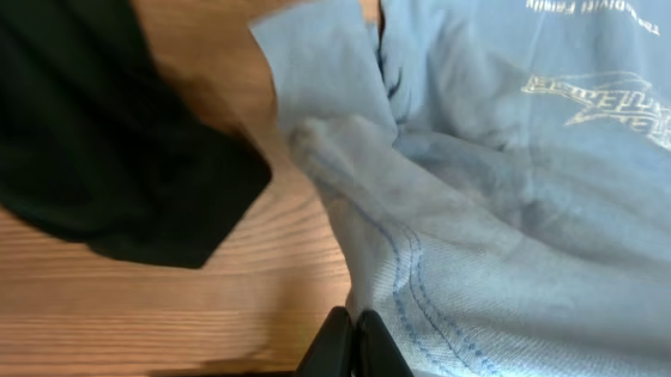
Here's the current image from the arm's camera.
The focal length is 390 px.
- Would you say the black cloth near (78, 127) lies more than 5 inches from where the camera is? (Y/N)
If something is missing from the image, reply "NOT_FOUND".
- Y
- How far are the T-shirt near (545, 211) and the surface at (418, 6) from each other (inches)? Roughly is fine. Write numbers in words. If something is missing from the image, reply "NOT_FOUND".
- Seven inches
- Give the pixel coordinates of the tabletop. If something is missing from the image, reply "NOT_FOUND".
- (150, 318)
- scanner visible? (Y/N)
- N
